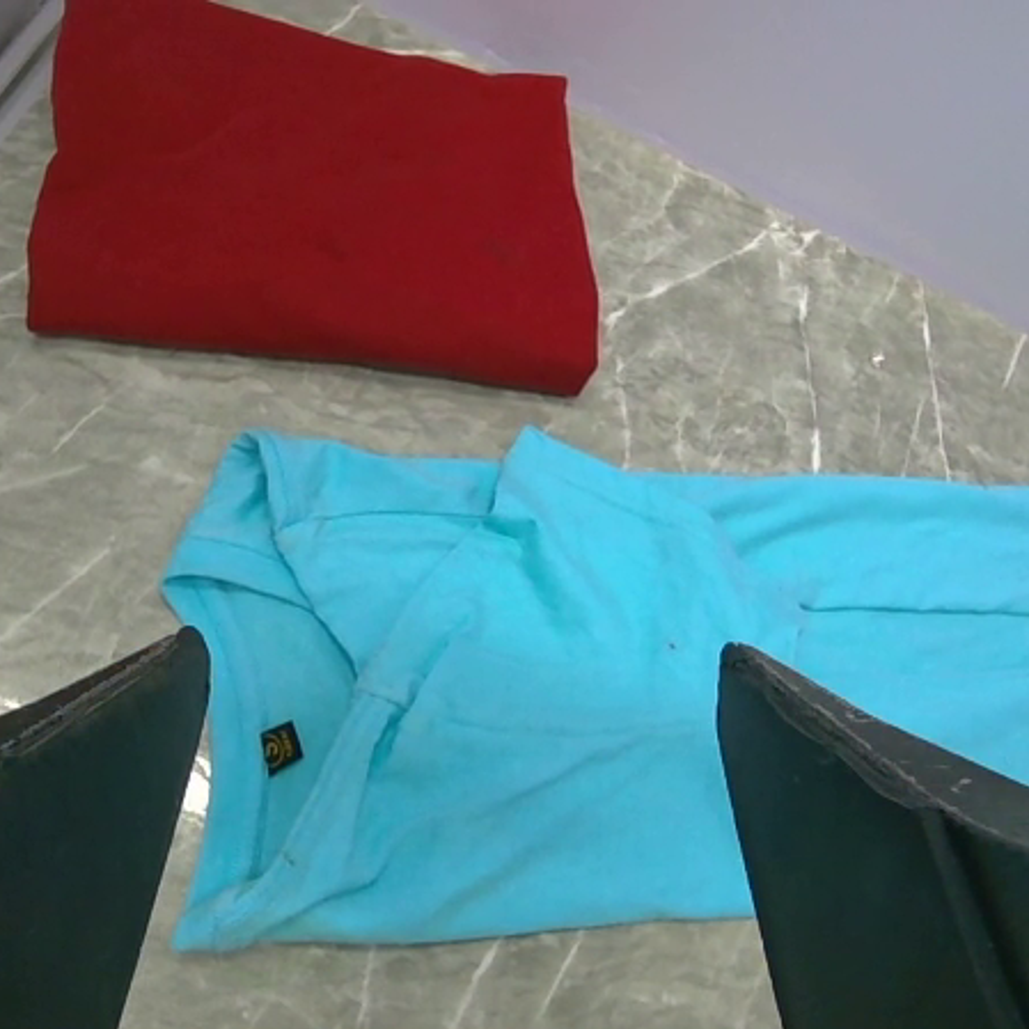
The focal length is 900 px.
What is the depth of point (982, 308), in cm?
63.8
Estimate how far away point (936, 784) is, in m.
0.087
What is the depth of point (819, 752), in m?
0.103
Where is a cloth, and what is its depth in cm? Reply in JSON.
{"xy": [484, 640], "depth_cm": 40.7}
